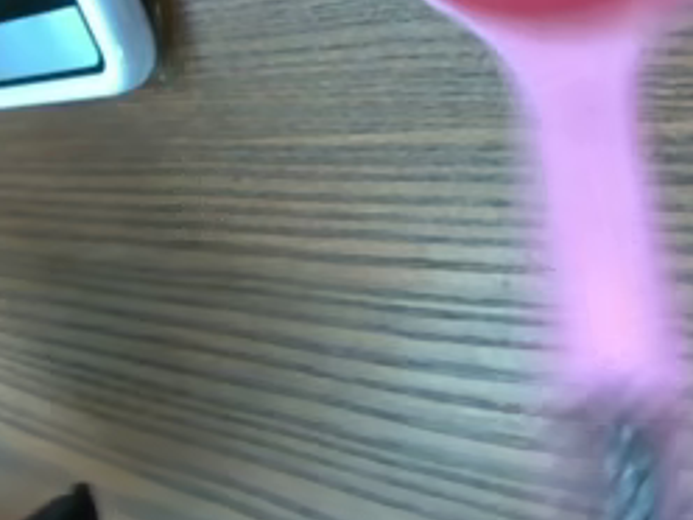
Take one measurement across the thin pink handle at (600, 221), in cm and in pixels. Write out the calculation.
Actual size ≈ 2.3 cm
Endpoints: (542, 229), (659, 215)
Size in the image = √((659 − 542)² + (229 − 215)²) = 118 px
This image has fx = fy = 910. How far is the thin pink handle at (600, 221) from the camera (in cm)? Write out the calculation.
Depth = focal length × actual size ÷ size in the image = 910 × 2.3 ÷ 118 = 17.7 cm
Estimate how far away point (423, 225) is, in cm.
19.5
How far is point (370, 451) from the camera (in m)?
0.237
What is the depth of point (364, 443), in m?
0.237
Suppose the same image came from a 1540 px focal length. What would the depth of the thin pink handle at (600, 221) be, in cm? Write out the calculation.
Depth = focal length × actual size ÷ size in the image = 1540 × 2.3 ÷ 118 = 30.0 cm
